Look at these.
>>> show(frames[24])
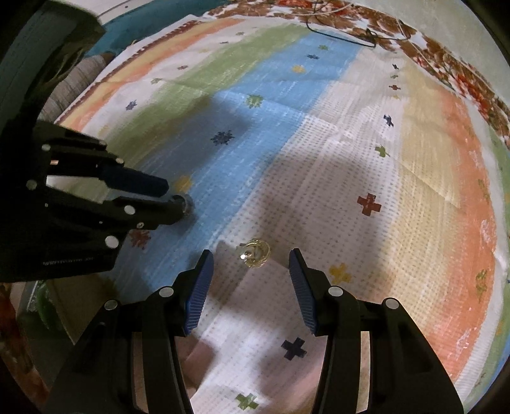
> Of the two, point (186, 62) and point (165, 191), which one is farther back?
Point (186, 62).
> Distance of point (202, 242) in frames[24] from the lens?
13.7 centimetres.
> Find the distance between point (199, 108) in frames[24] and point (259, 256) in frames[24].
17.7 centimetres.
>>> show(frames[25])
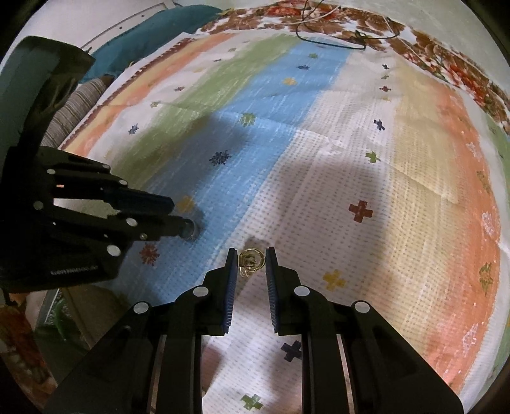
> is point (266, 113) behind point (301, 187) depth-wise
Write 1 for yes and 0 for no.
1
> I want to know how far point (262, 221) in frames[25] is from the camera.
15.4 centimetres.
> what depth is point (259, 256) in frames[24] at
12.8 centimetres.
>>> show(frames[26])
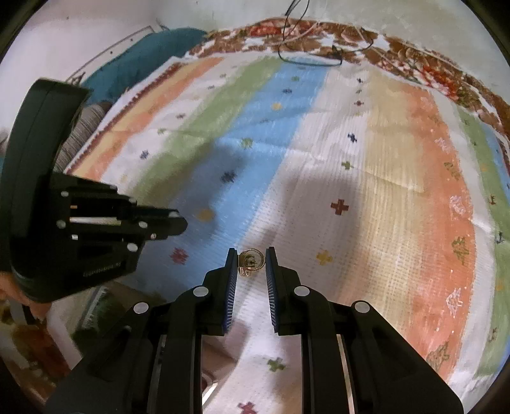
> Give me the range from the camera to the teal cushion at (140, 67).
51.8 centimetres.
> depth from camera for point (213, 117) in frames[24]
19.1 centimetres.
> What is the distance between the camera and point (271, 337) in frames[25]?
11.3 centimetres.
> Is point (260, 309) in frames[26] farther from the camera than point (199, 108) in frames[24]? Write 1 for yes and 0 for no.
0
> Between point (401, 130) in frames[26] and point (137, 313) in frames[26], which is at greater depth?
Point (401, 130) in frames[26].
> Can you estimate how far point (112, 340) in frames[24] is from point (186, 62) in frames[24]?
38.6 centimetres.
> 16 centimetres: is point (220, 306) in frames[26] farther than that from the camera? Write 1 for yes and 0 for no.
0
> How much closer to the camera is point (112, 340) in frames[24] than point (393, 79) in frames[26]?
28.7 centimetres.
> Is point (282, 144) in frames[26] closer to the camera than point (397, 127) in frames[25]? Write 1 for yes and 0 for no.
0
